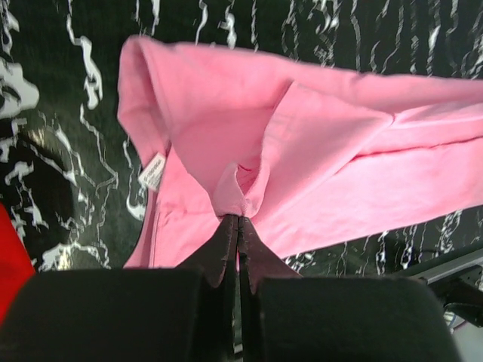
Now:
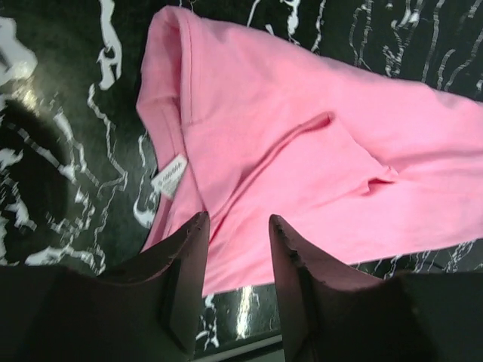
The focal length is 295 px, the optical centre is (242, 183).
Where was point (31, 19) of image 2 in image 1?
[33, 63]
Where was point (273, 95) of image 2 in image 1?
[226, 96]
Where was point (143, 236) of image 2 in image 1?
[137, 228]
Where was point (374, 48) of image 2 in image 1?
[307, 50]
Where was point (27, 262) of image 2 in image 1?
[43, 258]
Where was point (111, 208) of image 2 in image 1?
[108, 205]
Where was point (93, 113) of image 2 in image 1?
[85, 127]
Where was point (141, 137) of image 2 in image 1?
[125, 142]
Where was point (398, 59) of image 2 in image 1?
[330, 57]
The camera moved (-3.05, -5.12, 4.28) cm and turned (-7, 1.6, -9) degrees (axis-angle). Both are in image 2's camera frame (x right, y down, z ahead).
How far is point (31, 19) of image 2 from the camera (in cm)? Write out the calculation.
Match in image 1: (33, 63)
Lens distortion: small
Without the rotation = (33, 63) rotated by (7, -1.6, 9) degrees = (32, -20)
Parallax in y = -20 - 19 = -39 px
Pixels from centre = -20 - 183 = -203 px
Depth = (focal length * move down - pixels from centre * move ahead) / parallax = (295 * (-5.12) - (-203) * 4.28) / (-39) = (-1510.4 - (-868.84)) / (-39) = -641.56 / (-39) = 16.5 cm
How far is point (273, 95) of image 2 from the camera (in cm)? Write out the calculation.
Match in image 1: (226, 96)
Lens distortion: small
Without the rotation = (226, 96) rotated by (7, -1.6, 9) degrees = (234, 53)
Parallax in y = 53 - 95 = -42 px
Pixels from centre = 53 - 183 = -130 px
Depth = (focal length * move down - pixels from centre * move ahead) / parallax = (295 * (-5.12) - (-130) * 4.28) / (-42) = (-1510.4 - (-556.4)) / (-42) = -954 / (-42) = 22.7 cm
